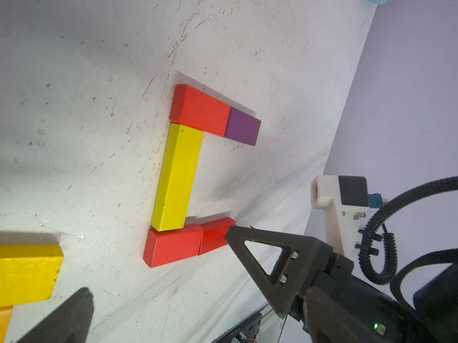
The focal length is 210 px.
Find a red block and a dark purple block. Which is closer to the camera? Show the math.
Red block: at (171, 246), depth ≈ 20.3 cm
Dark purple block: at (242, 124), depth ≈ 23.0 cm
Comparison: 20.3 < 23.0
Closer to the camera: red block
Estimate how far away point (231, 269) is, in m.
0.33
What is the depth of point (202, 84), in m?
0.20
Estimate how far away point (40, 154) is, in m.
0.13
